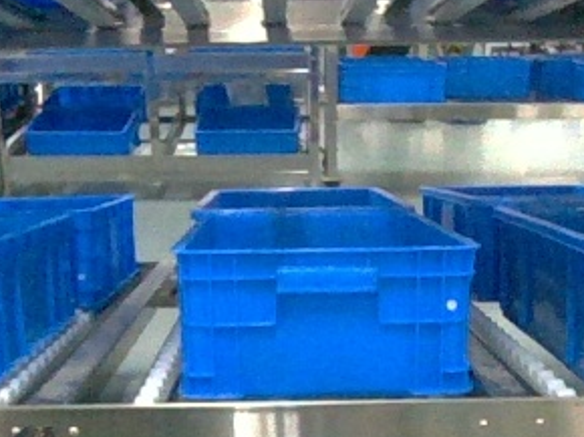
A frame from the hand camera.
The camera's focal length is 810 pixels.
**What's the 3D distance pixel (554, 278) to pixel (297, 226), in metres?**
0.392 metres.

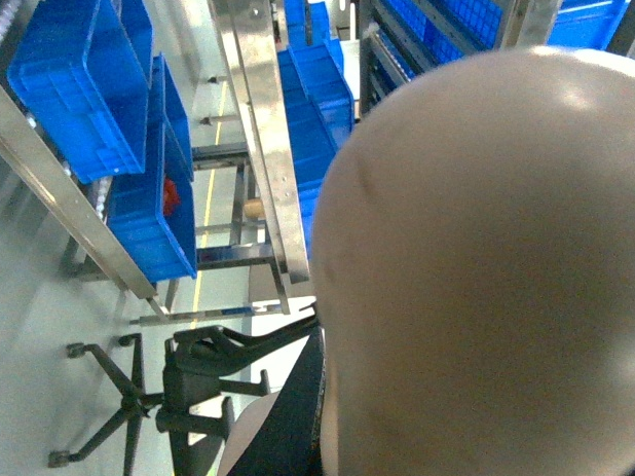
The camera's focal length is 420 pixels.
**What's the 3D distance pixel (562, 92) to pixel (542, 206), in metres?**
0.016 metres.

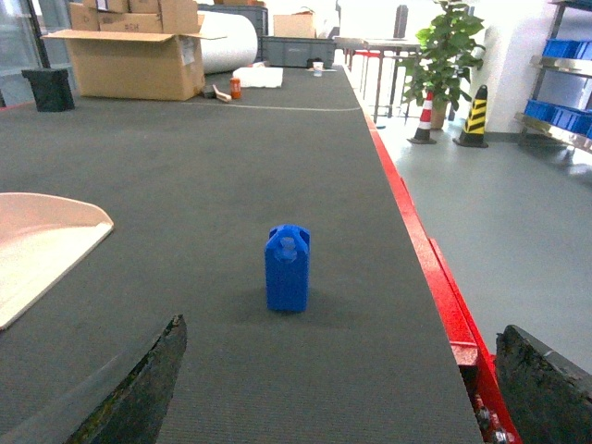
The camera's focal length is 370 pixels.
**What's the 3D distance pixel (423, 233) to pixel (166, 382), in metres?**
0.566 metres.

